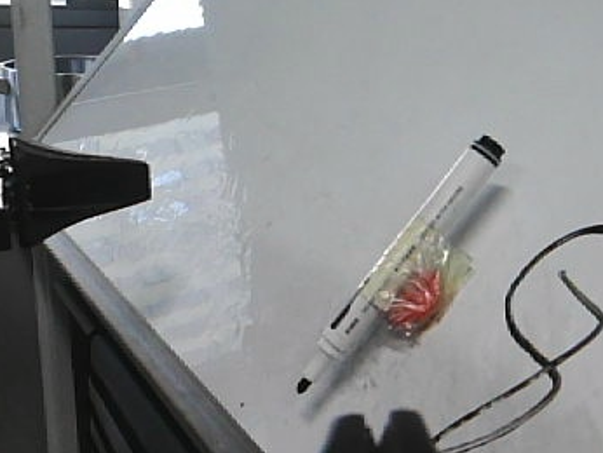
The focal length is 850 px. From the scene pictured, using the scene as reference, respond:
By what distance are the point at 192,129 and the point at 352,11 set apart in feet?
0.529

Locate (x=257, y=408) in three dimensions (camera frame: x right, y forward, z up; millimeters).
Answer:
(-21, 415, -88)

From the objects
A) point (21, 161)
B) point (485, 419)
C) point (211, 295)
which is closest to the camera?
point (485, 419)

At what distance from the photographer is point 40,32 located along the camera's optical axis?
0.926 metres

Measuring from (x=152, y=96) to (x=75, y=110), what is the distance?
0.168 m

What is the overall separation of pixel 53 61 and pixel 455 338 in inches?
28.04

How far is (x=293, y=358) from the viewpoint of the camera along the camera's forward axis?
0.417 metres

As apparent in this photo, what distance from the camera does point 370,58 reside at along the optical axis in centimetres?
53.3

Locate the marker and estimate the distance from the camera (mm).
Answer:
(436,213), 364 mm

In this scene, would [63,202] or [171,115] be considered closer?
[63,202]

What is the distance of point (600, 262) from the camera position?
1.036ft

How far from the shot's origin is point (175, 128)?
691 mm

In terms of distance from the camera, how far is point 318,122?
0.536 meters

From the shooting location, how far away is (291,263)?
46.5cm

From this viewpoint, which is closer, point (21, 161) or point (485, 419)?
point (485, 419)

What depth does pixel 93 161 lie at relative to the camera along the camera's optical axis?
1.529 ft

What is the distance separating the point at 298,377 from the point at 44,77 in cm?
64.9

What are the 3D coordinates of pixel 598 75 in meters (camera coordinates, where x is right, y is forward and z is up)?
(0.133, 0.374, 0.067)
